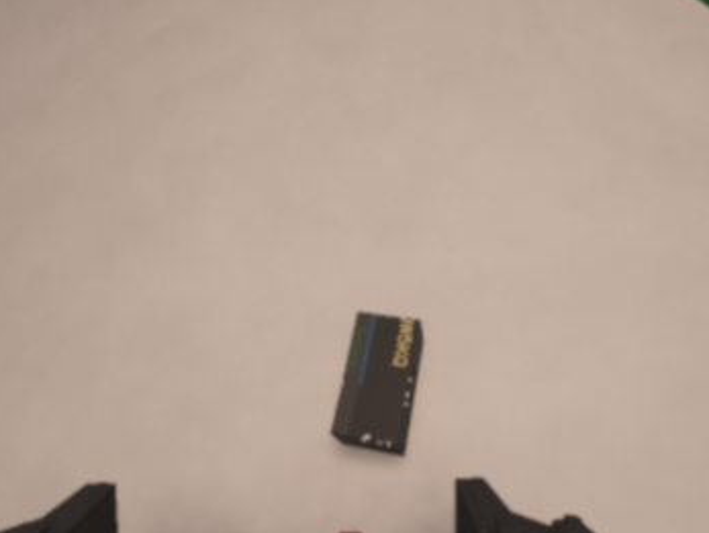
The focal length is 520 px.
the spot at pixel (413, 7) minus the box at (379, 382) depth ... 169 mm
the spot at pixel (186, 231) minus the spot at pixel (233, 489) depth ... 84 mm
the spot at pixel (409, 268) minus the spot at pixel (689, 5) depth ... -58 mm
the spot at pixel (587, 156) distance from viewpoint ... 326 mm
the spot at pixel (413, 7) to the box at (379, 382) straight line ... 311 mm
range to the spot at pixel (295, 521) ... 255 mm
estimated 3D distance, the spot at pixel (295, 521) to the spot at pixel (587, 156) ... 272 mm
